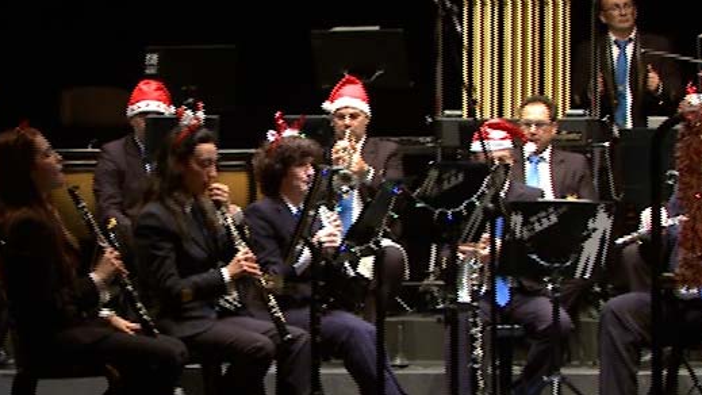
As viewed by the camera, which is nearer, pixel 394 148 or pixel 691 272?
pixel 691 272

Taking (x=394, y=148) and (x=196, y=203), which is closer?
(x=196, y=203)

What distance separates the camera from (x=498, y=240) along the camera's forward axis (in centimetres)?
1555

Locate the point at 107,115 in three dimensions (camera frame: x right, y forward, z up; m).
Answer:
(-1.57, 21.98, 0.53)

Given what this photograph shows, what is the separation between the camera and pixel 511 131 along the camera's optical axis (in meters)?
16.4

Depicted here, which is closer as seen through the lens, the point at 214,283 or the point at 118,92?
the point at 214,283

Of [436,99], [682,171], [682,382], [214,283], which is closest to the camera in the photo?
[682,171]

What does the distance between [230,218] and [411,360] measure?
14.0 feet

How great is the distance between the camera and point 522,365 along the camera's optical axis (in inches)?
712

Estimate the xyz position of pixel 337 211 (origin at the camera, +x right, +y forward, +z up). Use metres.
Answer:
(-0.06, 16.10, -0.07)

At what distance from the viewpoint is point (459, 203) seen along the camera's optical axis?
541 inches

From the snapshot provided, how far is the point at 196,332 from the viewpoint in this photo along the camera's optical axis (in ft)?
45.3

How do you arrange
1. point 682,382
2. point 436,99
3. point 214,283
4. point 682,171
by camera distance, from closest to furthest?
point 682,171 < point 214,283 < point 682,382 < point 436,99

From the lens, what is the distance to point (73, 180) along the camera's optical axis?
774 inches

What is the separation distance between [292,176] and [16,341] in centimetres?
230

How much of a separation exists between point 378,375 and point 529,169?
13.4 ft

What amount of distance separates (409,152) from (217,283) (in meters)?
5.74

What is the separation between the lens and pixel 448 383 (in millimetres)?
15372

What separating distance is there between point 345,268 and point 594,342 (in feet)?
12.5

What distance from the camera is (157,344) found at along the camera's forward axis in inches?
509

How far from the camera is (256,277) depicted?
1398cm

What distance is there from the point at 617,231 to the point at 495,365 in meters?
3.17

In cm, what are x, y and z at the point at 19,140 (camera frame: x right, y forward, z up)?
(-124, 1284, 22)
